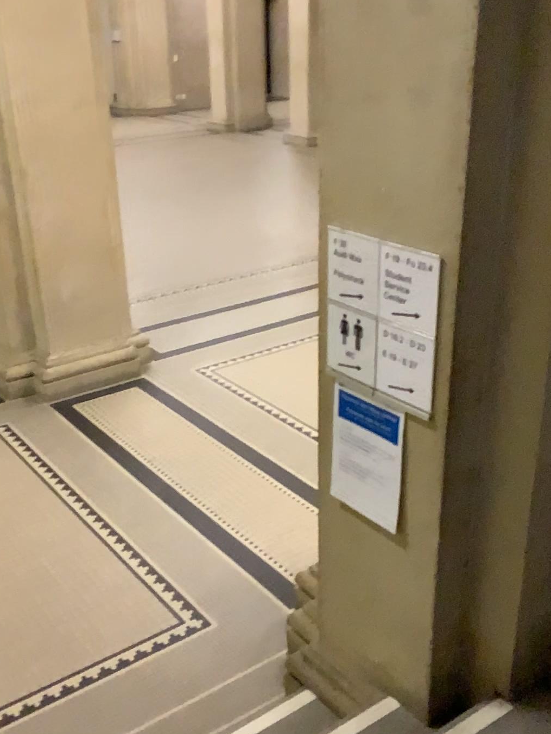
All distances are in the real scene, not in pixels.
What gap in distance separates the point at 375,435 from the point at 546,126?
3.17 feet

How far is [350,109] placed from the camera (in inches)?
88.7

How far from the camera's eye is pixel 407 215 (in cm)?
218

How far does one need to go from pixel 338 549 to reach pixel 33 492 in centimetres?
236

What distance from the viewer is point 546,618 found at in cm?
252

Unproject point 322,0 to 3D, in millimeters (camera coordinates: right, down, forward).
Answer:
(120, -937, 2223)

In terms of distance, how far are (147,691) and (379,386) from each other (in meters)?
1.65

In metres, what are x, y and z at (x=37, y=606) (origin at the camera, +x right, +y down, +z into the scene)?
(-1.05, 1.05, 3.74)

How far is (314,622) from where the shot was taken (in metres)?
3.05

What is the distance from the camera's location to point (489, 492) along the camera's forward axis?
7.77 ft

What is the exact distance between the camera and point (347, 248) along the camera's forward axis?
2411 millimetres

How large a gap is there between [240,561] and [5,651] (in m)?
1.12

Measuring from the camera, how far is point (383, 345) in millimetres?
2392

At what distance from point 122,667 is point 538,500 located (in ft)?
6.21

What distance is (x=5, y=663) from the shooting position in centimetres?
341

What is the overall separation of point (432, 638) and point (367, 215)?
128 centimetres

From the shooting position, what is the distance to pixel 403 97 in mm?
2102

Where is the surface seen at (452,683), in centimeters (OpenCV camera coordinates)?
(56, 100, 270)
